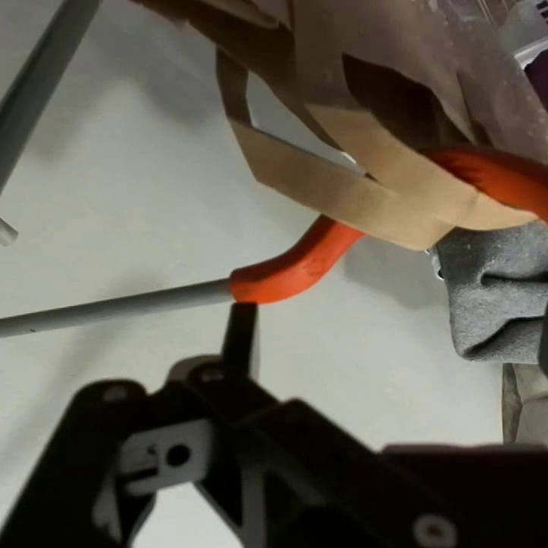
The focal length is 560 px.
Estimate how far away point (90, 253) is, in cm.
59.0
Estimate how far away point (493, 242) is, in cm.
30.8
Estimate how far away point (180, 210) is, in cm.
72.7
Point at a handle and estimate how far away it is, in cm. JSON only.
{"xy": [272, 280], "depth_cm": 19.9}
